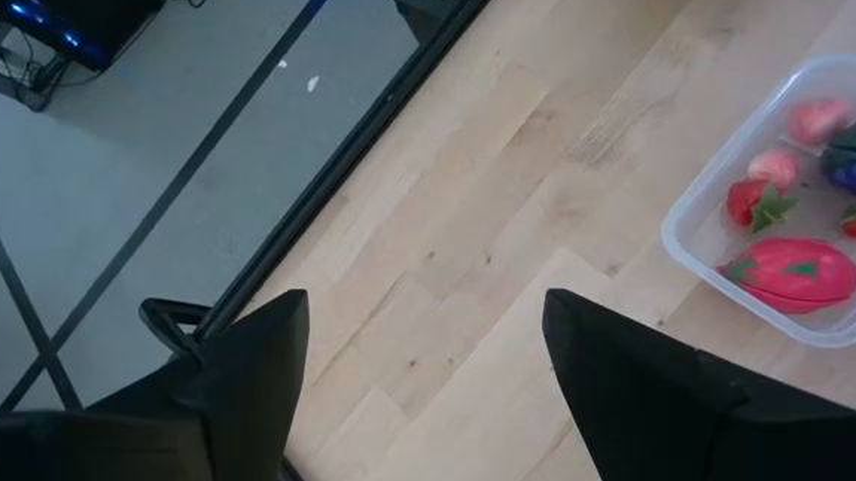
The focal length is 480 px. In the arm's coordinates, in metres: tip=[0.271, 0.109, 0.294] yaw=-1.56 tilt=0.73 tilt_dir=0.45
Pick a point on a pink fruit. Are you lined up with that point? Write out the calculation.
Pink fruit: pixel (774, 167)
Going straight down, the gripper lands at: (538, 359)
Gap right in the image ≈ 0.171 m
Gap up in the image ≈ 0.121 m
Image right, in the arm's axes = (cos(yaw), sin(yaw)) = (cos(-1.56), sin(-1.56)) = (0.011, -1.000)
Image up, in the arm's axes = (-sin(yaw), cos(yaw)) = (1.000, 0.011)
Move = gap right × image right + gap up × image up = 0.171 × (0.011, -1.000) + 0.121 × (1.000, 0.011) = (0.123, -0.170) m
Goal = tip + move = (0.271, 0.109) + (0.123, -0.170) = (0.394, -0.061) m
Distance to move = √(0.123² + (-0.170)²) = 0.210 m
Lined up (within 0.02 m)? 0.210 ≥ 0.02, so no
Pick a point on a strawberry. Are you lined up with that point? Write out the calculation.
Strawberry: pixel (758, 204)
Going straight down, the gripper lands at: (538, 359)
Gap right in the image ≈ 0.154 m
Gap up in the image ≈ 0.094 m
Image right, in the arm's axes = (cos(yaw), sin(yaw)) = (cos(-1.56), sin(-1.56)) = (0.011, -1.000)
Image up, in the arm's axes = (-sin(yaw), cos(yaw)) = (1.000, 0.011)
Move = gap right × image right + gap up × image up = 0.154 × (0.011, -1.000) + 0.094 × (1.000, 0.011) = (0.096, -0.153) m
Goal = tip + move = (0.271, 0.109) + (0.096, -0.153) = (0.367, -0.044) m
Distance to move = √(0.096² + (-0.153)²) = 0.181 m
Lined up (within 0.02 m)? 0.181 ≥ 0.02, so no
